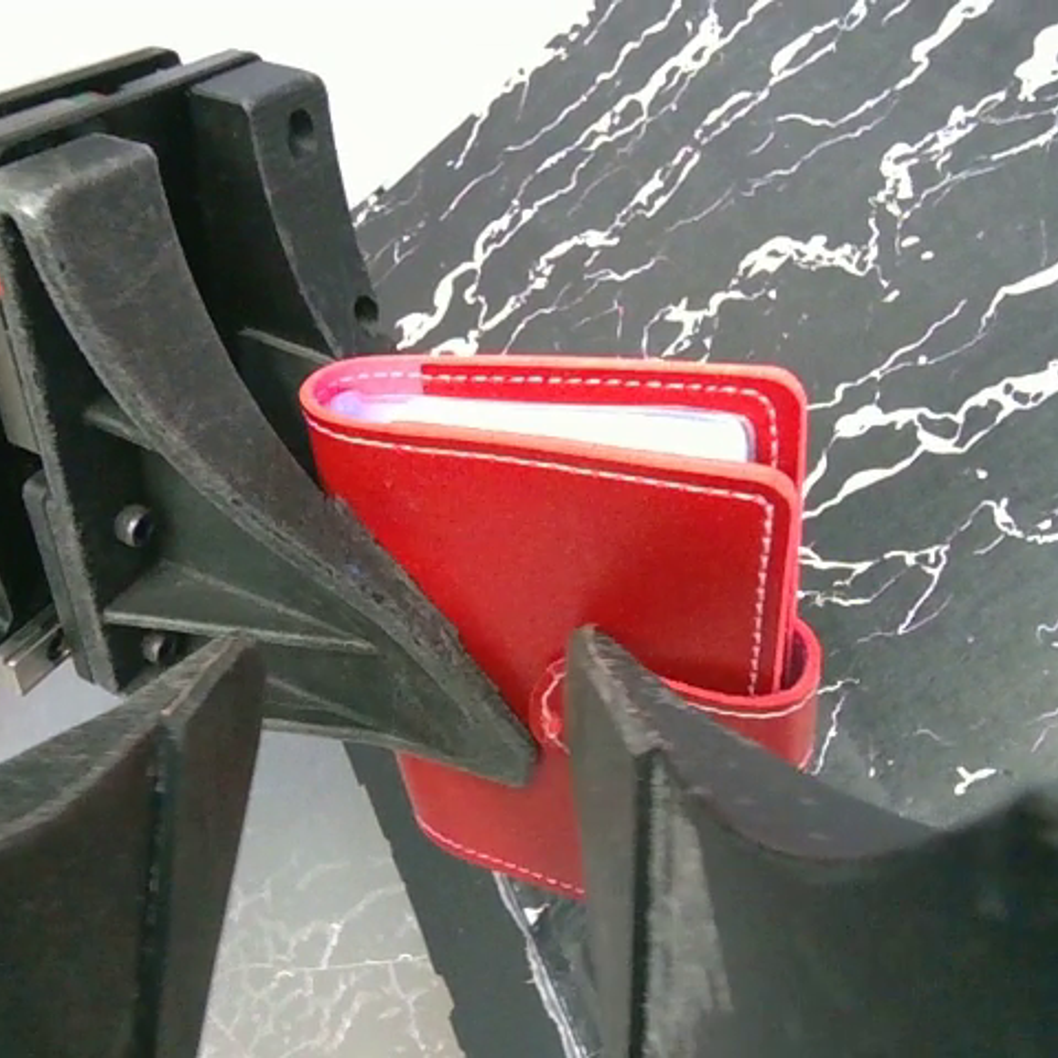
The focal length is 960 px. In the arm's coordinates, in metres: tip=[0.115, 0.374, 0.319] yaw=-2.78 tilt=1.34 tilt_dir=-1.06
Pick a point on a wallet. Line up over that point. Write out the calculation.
Wallet: at (571, 486)
Where the gripper would land: (440, 664)
Offset right in the image ≈ 0.036 m
Offset up in the image ≈ 0.013 m
Image right, in the arm's axes = (cos(yaw), sin(yaw)) = (cos(-2.78), sin(-2.78)) = (-0.935, -0.354)
Image up, in the arm's axes = (-sin(yaw), cos(yaw)) = (0.354, -0.935)
Move = offset right × image right + offset up × image up = 0.036 × (-0.935, -0.354) + 0.013 × (0.354, -0.935) = (-0.029, -0.025) m
New position = tip + move = (0.115, 0.374) + (-0.029, -0.025) = (0.086, 0.349) m
Distance to move = √((-0.029)² + (-0.025)²) = 0.038 m
Lined up already (within 0.02 m)? 0.038 ≥ 0.02, so no
